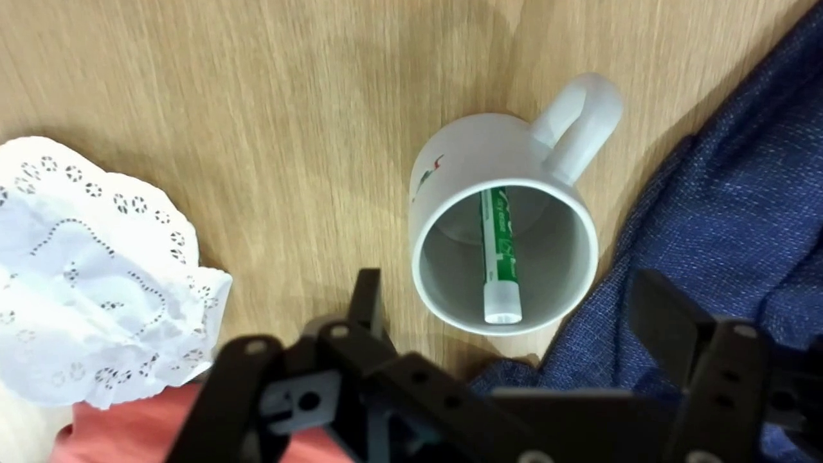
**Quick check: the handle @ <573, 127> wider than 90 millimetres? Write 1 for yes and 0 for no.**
0

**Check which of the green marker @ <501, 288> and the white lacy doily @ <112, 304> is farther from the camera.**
the white lacy doily

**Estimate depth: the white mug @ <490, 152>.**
approx. 222 millimetres

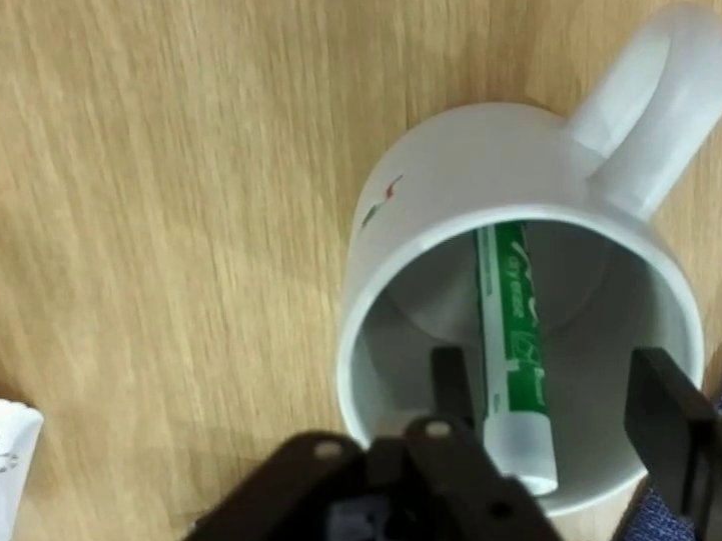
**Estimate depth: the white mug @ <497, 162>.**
approx. 178 millimetres

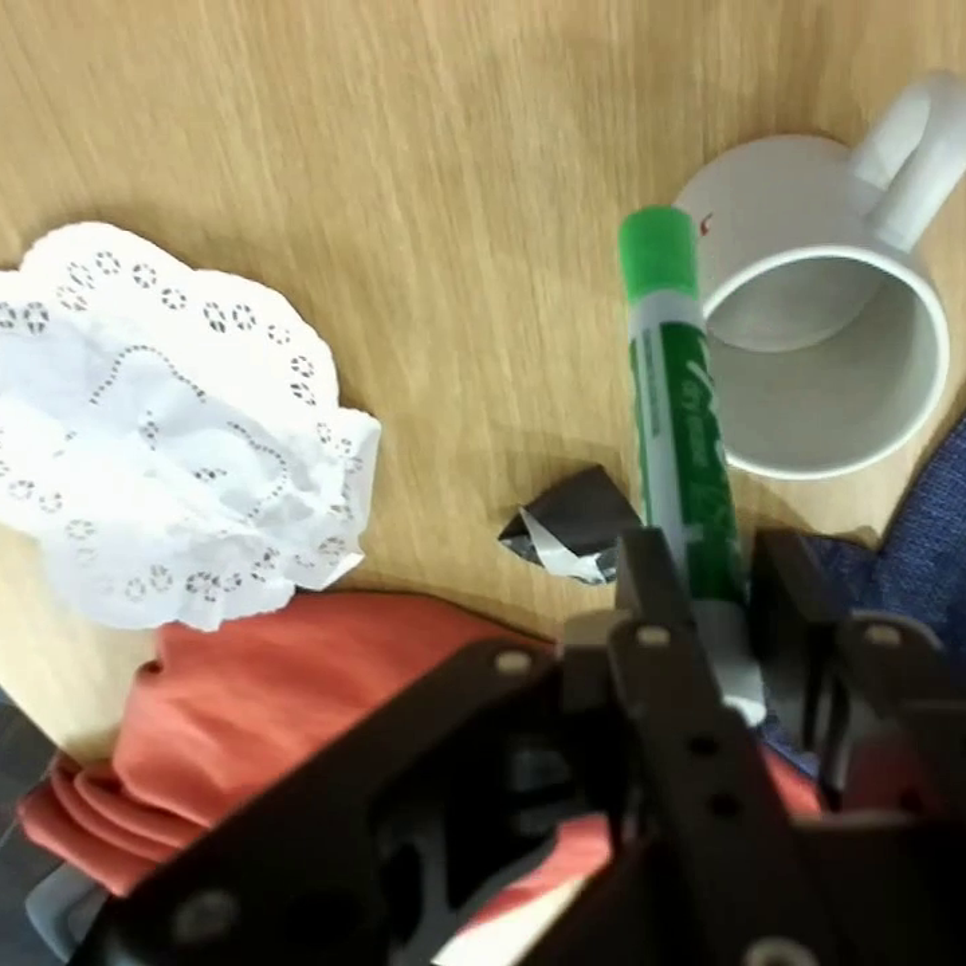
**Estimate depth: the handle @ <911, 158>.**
approx. 298 millimetres

